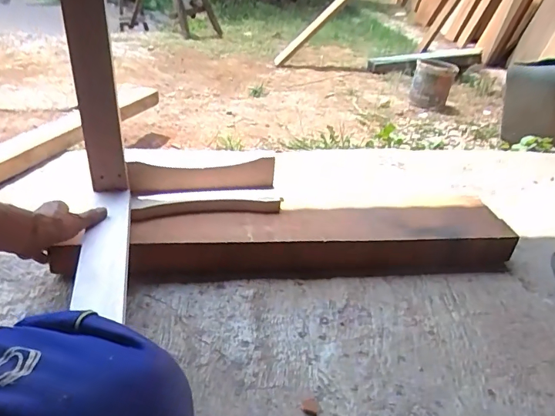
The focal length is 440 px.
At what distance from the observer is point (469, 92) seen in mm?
2410

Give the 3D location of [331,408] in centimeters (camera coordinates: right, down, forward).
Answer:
(7.0, 26.0, 56.5)

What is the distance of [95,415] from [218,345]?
0.38 meters

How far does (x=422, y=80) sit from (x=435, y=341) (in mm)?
1686

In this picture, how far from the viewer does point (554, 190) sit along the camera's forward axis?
3.728 ft

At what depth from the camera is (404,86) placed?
7.812 ft

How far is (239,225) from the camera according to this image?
0.78 m

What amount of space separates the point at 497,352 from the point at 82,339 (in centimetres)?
60.4

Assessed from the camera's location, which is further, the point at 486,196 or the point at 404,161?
the point at 404,161

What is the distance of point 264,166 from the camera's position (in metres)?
0.85

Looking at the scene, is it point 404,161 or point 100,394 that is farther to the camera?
point 404,161

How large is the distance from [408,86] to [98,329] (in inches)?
90.02

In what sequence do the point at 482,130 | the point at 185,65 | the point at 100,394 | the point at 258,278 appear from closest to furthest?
the point at 100,394 < the point at 258,278 < the point at 482,130 < the point at 185,65

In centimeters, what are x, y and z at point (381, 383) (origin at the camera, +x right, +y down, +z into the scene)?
(14.5, 24.4, 60.5)

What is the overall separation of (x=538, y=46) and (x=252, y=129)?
1580 millimetres

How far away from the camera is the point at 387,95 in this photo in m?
2.14

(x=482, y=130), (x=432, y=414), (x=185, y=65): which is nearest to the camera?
(x=432, y=414)

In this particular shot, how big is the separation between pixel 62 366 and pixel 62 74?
227.7cm

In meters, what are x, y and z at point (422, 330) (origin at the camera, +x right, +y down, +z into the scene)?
(0.231, 0.196, 0.695)

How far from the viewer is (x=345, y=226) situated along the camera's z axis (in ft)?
2.56

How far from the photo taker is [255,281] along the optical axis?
0.75 metres

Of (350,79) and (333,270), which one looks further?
(350,79)

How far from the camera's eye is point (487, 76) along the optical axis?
2351 mm
